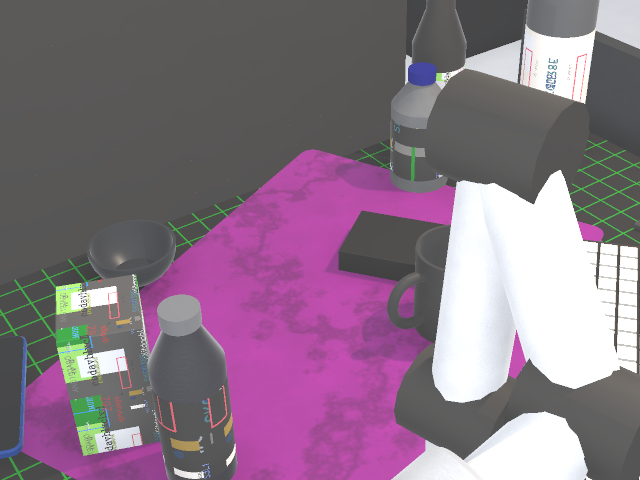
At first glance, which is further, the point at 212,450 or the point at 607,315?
the point at 607,315

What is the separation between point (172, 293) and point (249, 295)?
7.6 centimetres

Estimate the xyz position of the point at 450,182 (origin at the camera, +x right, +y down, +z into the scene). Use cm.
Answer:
(14.7, -6.5, 110.4)

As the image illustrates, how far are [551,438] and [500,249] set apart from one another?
0.09 m

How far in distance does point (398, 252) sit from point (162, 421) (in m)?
0.33

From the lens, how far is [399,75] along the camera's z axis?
148.5 centimetres

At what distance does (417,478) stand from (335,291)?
498mm

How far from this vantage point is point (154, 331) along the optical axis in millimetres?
907

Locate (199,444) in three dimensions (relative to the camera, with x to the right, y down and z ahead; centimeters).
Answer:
(-8.9, 15.0, 71.8)

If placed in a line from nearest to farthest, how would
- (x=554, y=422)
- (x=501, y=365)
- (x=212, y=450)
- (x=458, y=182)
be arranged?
(x=554, y=422)
(x=458, y=182)
(x=501, y=365)
(x=212, y=450)

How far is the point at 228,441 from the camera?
738mm

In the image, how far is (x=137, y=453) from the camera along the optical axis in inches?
30.88

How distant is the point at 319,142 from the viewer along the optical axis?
1456 millimetres

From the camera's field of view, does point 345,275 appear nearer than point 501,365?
No

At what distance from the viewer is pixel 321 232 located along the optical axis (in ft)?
3.38

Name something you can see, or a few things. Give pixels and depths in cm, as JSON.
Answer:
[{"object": "box", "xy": [106, 363], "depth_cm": 73.5}]

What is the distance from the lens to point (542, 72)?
1.08 meters

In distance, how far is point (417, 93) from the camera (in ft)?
3.39
